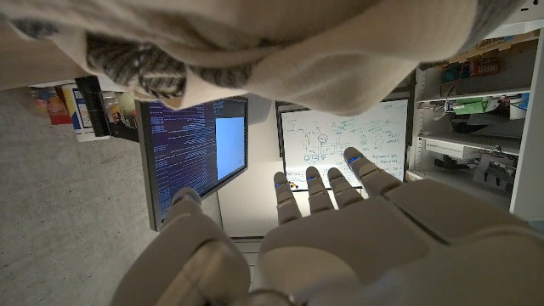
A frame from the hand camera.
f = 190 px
Query: Can you measure the point at (267, 30) to the scribbled whiteboard @ (341, 135)? I need it in cm. (Use "n/a" if it's out of view.)
Result: Around 190.2 cm
Query: Could you check which is nearer to the camera, the point at (122, 268) or the point at (52, 253)?
Result: The point at (52, 253)
Query: what depth is the point at (191, 52) at
I need it in cm.
Result: Around 6.7 cm
